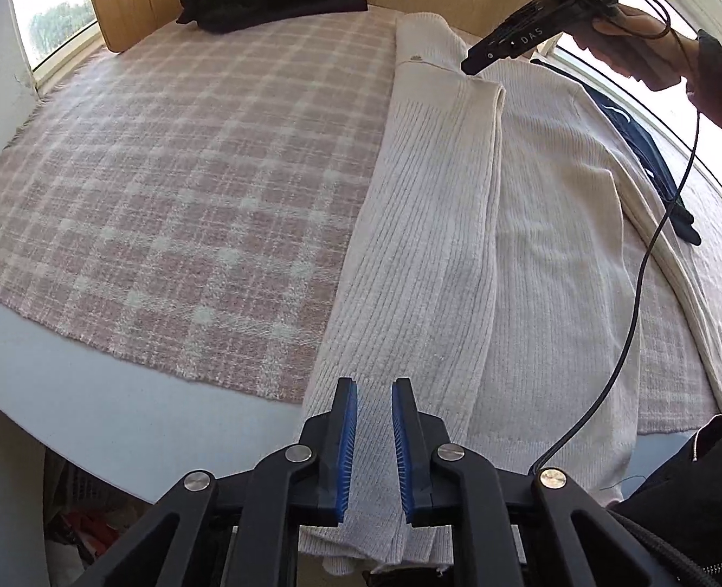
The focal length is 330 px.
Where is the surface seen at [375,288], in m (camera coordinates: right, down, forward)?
(0.007, -0.002, 0.151)

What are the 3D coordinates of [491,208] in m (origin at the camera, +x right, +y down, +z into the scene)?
(0.079, -0.052, 0.188)

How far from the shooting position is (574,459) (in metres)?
0.15

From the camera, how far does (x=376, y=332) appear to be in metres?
0.14

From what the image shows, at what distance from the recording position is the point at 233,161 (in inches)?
7.85

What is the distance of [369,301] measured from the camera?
0.15 metres

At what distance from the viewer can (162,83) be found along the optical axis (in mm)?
228

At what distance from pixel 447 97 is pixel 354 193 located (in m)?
0.12

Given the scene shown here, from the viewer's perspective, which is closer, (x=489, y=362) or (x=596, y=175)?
(x=489, y=362)

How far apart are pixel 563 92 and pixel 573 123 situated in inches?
2.87

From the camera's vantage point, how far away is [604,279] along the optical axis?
0.21 meters

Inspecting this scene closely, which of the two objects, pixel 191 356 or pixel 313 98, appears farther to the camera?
pixel 313 98

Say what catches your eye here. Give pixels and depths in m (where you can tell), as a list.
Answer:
- pink checked blanket (174, 193): 0.182 m
- dark blue garment (646, 150)
- black cable (642, 270)
- cream ribbed sweater (543, 215): 0.221 m
- long strip (434, 237): 0.168 m

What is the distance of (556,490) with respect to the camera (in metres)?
0.06

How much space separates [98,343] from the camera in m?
0.14

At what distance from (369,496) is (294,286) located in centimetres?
10.9

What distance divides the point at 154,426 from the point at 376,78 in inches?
12.85

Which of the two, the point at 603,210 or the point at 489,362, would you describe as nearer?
the point at 489,362
